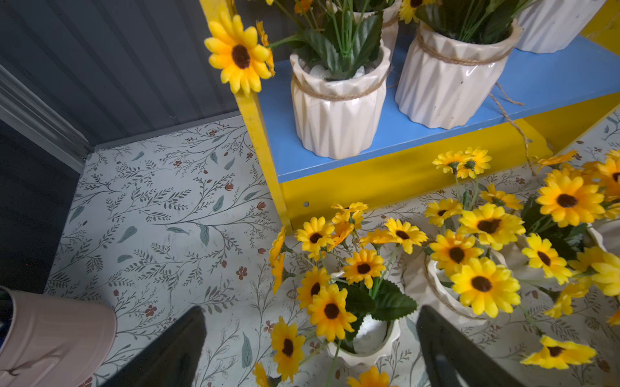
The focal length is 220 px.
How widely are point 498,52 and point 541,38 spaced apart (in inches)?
8.37

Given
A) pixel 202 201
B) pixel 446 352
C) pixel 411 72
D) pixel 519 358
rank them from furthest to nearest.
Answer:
pixel 202 201 → pixel 519 358 → pixel 411 72 → pixel 446 352

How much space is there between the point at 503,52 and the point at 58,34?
1.975 feet

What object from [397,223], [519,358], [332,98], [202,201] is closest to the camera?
[332,98]

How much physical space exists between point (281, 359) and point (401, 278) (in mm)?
199

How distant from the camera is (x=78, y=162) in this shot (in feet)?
1.531

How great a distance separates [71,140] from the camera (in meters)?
0.454

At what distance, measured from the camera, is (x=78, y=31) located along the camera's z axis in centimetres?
34.9

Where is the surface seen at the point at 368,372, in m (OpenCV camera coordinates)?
(0.040, 0.116, 0.150)

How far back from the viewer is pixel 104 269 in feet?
1.080

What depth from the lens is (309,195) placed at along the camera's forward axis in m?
0.364

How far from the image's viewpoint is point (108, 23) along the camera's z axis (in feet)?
1.156

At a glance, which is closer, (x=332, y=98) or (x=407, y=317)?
(x=332, y=98)

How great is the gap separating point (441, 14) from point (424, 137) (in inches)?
4.07

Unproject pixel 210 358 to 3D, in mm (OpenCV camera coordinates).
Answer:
(-123, 190, 267)

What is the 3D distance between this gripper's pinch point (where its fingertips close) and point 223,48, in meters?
0.138

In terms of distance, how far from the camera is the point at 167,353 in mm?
71

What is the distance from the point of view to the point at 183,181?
0.406 m

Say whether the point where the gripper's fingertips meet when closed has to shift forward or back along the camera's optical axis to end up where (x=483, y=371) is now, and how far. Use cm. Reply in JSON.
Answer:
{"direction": "back", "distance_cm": 3.5}

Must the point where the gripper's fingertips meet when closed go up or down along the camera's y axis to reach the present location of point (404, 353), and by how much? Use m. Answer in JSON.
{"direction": "down", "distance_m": 0.130}

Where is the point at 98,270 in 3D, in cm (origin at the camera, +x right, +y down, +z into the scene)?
(-32.2, 11.0, 32.9)

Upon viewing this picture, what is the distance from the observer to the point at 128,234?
1.168 ft

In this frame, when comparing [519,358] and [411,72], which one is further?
[519,358]

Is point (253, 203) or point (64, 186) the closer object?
point (253, 203)

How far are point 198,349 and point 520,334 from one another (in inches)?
14.25

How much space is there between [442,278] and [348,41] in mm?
241

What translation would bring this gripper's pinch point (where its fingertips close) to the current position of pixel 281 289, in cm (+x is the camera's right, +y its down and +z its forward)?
(-4.0, 7.5, 20.8)
